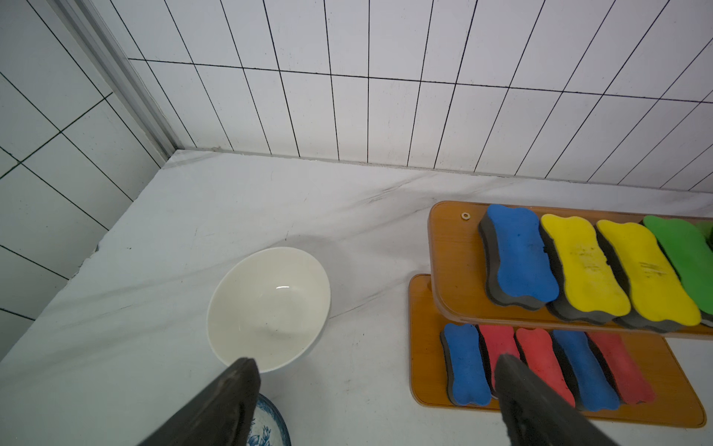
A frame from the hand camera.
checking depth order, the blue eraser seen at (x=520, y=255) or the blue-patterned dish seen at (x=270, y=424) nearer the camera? the blue eraser
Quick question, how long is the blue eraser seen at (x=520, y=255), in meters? 0.067m
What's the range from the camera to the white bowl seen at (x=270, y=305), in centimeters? 29.7cm
